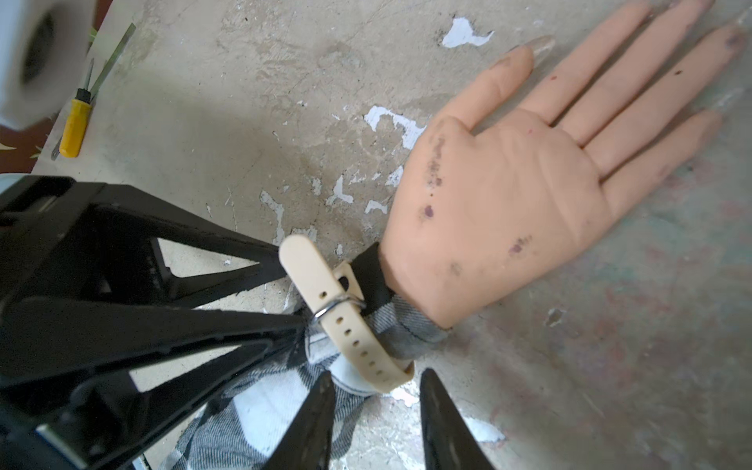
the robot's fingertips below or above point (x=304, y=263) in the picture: below
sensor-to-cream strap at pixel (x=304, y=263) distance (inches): 3.9
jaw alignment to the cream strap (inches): 1.1 left, 1.3 up
